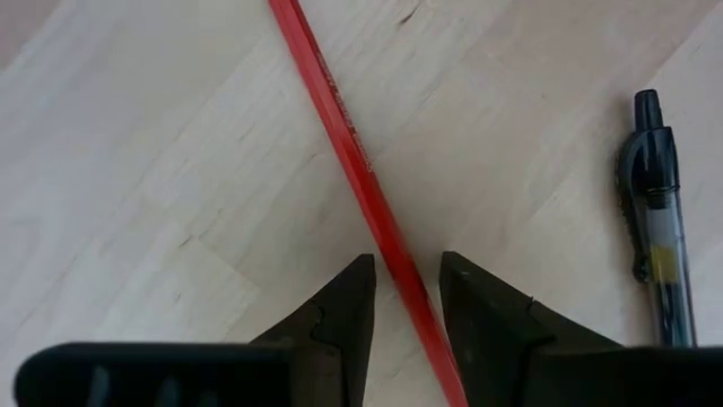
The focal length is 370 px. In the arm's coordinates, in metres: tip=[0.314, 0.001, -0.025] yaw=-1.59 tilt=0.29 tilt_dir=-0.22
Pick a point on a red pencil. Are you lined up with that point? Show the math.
Red pencil: pixel (351, 158)
Going straight down, the gripper lands at: (398, 271)
Offset right in the picture ≈ -0.014 m
Offset up in the picture ≈ 0.033 m
Picture right, in the arm's axes = (cos(yaw), sin(yaw)) = (cos(-1.59), sin(-1.59)) = (-0.019, -1.000)
Picture up, in the arm's axes = (-sin(yaw), cos(yaw)) = (1.000, -0.019)
Move = offset right × picture right + offset up × picture up = -0.014 × (-0.019, -1.000) + 0.033 × (1.000, -0.019) = (0.033, 0.013) m
New position = tip + move = (0.314, 0.001) + (0.033, 0.013) = (0.347, 0.014) m
Length of the move = √(0.033² + 0.013²) = 0.035 m
Lined up (within 0.02 m)? 0.035 ≥ 0.02, so no
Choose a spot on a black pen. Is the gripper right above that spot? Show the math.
Black pen: pixel (658, 226)
Going straight down, the gripper lands at: (398, 271)
Offset right in the picture ≈ 0.068 m
Offset up in the picture ≈ 0.014 m
Picture right, in the arm's axes = (cos(yaw), sin(yaw)) = (cos(-1.59), sin(-1.59)) = (-0.019, -1.000)
Picture up, in the arm's axes = (-sin(yaw), cos(yaw)) = (1.000, -0.019)
Move = offset right × picture right + offset up × picture up = 0.068 × (-0.019, -1.000) + 0.014 × (1.000, -0.019) = (0.013, -0.068) m
New position = tip + move = (0.314, 0.001) + (0.013, -0.068) = (0.327, -0.067) m
Length of the move = √(0.013² + (-0.068)²) = 0.069 m
Lined up (within 0.02 m)? 0.069 ≥ 0.02, so no
